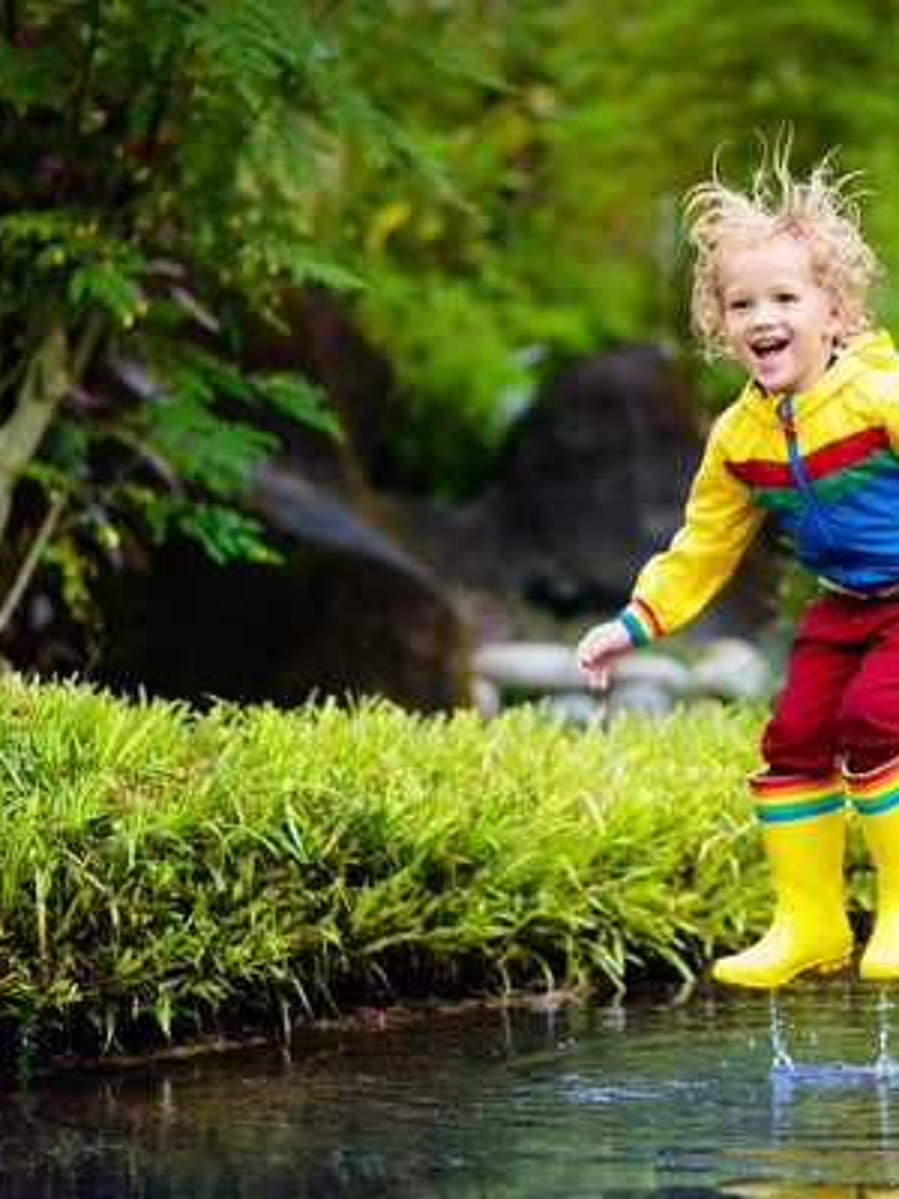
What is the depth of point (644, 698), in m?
10.66
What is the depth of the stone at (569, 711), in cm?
1052.3
